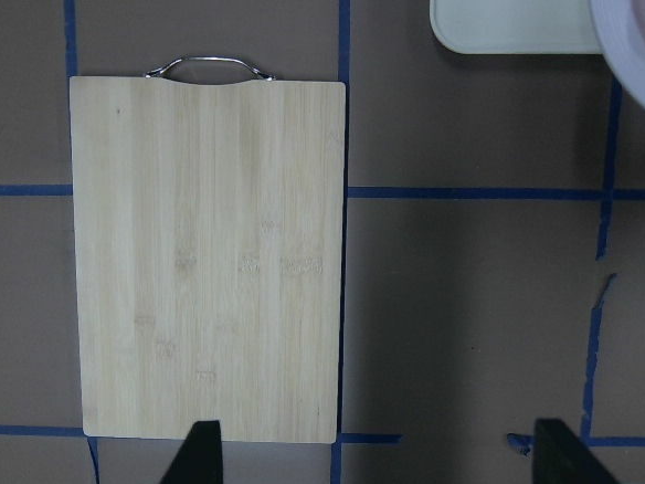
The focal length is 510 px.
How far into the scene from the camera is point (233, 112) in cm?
45.3

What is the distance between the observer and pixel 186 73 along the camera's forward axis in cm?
45.9

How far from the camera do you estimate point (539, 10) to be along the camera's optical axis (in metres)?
0.439

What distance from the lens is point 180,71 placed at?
459mm

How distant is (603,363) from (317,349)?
27.1 centimetres

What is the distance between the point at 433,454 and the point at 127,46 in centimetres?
47.6

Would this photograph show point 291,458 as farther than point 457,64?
Yes

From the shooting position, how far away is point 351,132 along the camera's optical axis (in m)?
0.462

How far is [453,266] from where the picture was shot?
473mm

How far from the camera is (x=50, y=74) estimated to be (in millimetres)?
465

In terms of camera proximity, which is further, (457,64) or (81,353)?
(81,353)

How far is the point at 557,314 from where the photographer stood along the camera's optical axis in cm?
47.3

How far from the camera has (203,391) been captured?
0.489 metres

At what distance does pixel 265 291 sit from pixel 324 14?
0.250 m

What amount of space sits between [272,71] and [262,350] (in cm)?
25.5

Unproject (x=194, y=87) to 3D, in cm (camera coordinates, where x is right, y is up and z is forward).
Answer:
(-11.1, 13.5, 45.2)

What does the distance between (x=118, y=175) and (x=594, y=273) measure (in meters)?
0.442

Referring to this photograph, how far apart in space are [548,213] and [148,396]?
0.411 metres

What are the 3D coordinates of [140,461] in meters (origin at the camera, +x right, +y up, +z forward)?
(-0.181, -0.218, 0.509)

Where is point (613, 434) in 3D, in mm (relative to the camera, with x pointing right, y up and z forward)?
(282, -187, 487)

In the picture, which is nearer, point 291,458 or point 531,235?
point 531,235
